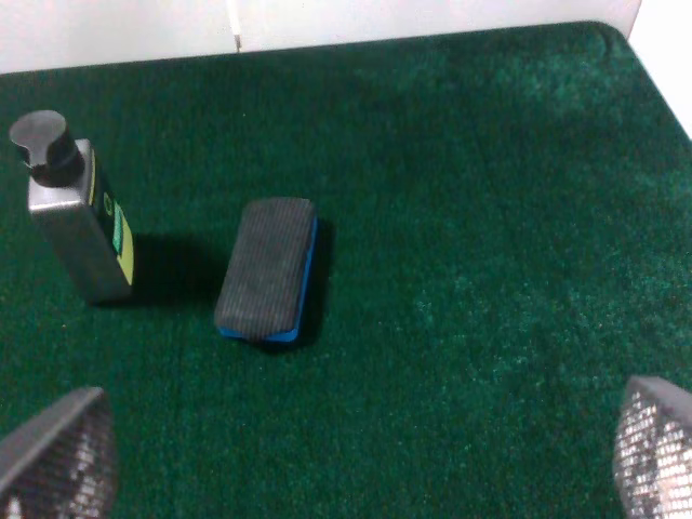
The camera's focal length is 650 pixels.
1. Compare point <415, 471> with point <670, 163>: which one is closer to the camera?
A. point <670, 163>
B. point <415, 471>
B
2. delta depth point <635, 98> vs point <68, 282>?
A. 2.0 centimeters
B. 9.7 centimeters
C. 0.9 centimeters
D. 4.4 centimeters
B
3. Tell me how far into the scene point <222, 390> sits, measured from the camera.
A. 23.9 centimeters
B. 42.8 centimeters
B
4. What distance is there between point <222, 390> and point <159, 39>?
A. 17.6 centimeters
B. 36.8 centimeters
B
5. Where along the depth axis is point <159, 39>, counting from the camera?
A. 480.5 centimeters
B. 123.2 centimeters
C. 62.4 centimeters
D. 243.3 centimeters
C
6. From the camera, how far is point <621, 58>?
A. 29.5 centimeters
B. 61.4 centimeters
B
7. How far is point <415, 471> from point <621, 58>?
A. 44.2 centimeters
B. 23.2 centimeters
A
